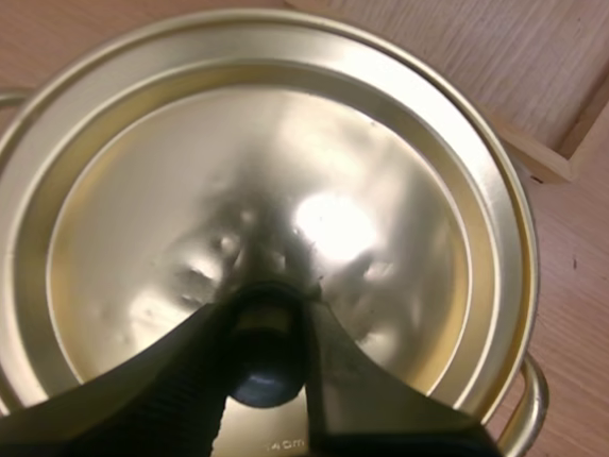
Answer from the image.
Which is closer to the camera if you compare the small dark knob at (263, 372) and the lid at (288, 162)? The small dark knob.
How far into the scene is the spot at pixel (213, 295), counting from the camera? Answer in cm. 13.9 cm.
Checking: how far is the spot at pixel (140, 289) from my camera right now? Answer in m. 0.139 m.
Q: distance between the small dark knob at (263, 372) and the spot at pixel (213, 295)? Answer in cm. 3.7 cm.
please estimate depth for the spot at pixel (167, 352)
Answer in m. 0.093 m.
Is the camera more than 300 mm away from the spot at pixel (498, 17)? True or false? False.
